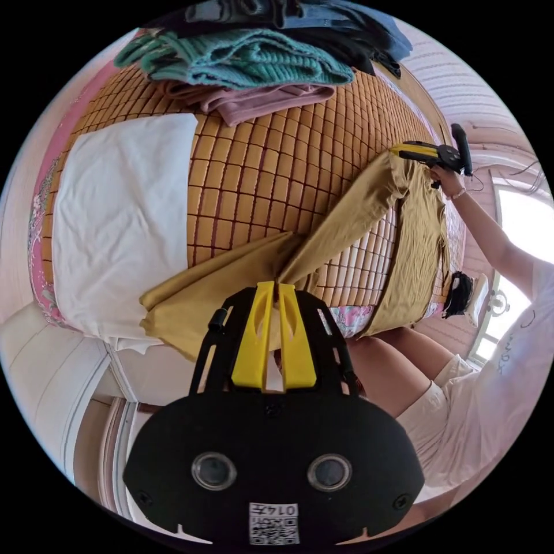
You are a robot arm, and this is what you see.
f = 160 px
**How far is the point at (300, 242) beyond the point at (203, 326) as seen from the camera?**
4.4 centimeters

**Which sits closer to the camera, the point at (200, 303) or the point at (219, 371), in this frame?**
the point at (219, 371)

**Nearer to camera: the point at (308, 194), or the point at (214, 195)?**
the point at (214, 195)

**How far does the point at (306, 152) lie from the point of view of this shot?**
19.4 centimeters

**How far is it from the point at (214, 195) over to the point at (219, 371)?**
18.6 centimeters

